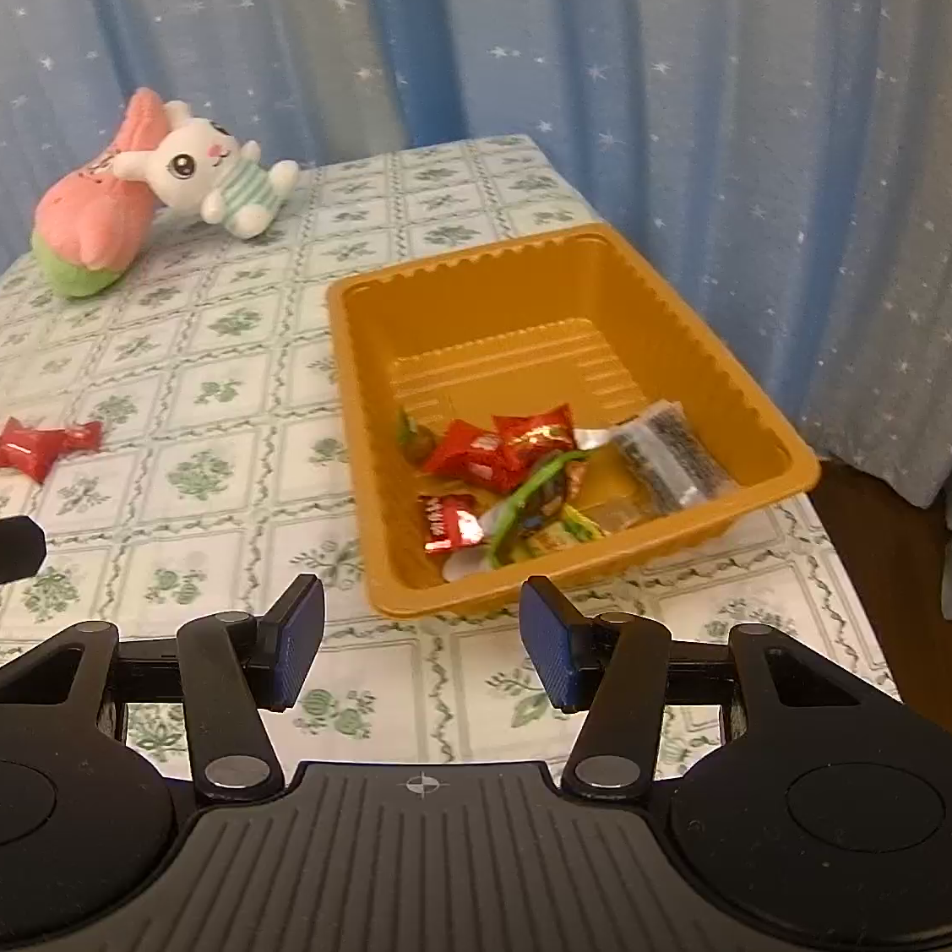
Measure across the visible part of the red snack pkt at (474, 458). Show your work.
Physical size ≈ 3.0 cm
Edges: (468, 481), (482, 429)
Size in the image = √((482 − 468)² + (481 − 429)²) = 54 px
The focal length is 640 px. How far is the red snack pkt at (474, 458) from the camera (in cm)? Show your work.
Distance = focal length × physical size / size in the image = 640 × 3.0 / 54 = 35.6 cm
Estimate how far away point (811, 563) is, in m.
0.290
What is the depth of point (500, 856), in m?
0.046
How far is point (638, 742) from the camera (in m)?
0.062
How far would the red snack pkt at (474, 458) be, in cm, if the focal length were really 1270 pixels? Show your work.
Distance = focal length × physical size / size in the image = 1270 × 3.0 / 54 = 70.6 cm
